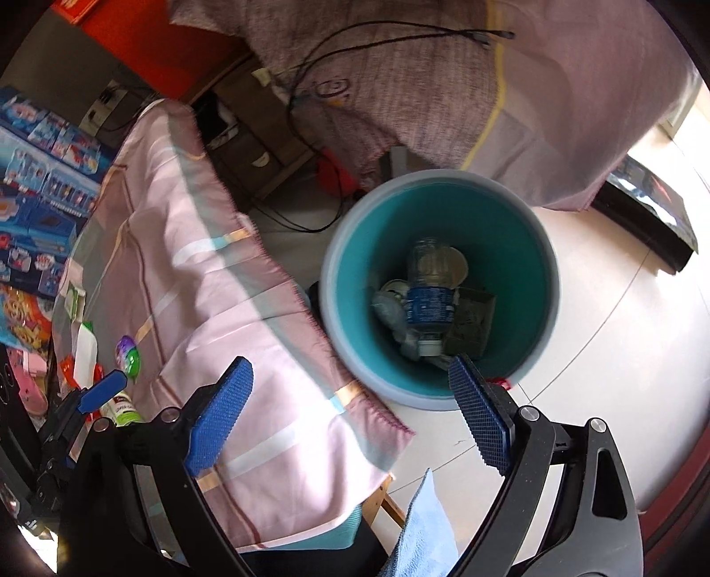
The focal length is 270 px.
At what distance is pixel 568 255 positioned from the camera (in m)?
0.56

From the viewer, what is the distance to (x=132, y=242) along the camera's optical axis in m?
0.32

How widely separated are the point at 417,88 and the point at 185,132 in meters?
0.36

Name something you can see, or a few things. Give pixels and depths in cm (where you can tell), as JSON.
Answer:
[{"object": "black cable", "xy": [397, 36]}, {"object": "purple-and-green round pack", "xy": [128, 351], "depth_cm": 26.2}, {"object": "small white-and-green bottle", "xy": [122, 409]}, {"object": "blue label", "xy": [429, 302], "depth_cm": 33.7}]

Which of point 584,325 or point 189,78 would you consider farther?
point 584,325

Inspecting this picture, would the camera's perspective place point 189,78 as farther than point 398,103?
Yes

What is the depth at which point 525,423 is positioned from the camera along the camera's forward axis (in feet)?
0.20

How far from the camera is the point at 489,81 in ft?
0.74

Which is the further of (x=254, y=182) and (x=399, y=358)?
(x=254, y=182)

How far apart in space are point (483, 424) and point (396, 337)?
305 mm

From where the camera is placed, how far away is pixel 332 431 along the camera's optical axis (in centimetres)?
19.4

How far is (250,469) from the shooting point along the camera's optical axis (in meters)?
0.18

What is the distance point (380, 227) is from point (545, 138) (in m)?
0.28

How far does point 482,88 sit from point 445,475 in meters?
0.78

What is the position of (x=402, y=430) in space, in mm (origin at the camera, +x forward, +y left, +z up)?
(212, -45, -126)

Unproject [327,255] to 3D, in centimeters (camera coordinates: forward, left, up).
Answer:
(27.5, 2.4, 3.1)

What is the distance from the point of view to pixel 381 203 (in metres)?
0.28

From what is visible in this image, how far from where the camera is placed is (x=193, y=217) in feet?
0.81
